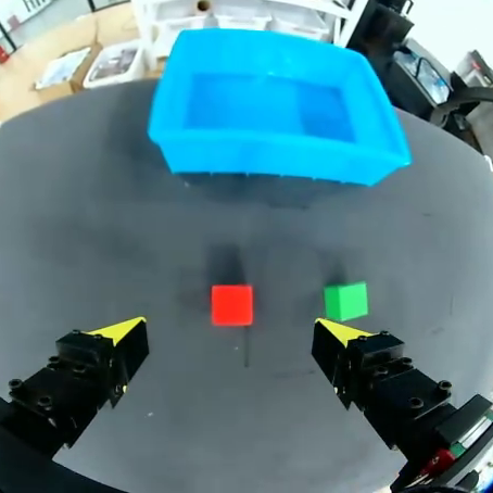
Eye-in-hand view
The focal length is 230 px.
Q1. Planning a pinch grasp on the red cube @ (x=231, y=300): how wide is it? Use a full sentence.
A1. The real-world width of the red cube @ (x=231, y=300) is close to 30 millimeters.

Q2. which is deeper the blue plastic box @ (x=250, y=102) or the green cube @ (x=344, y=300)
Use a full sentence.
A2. Between the blue plastic box @ (x=250, y=102) and the green cube @ (x=344, y=300), the one lying at greater depth is the blue plastic box.

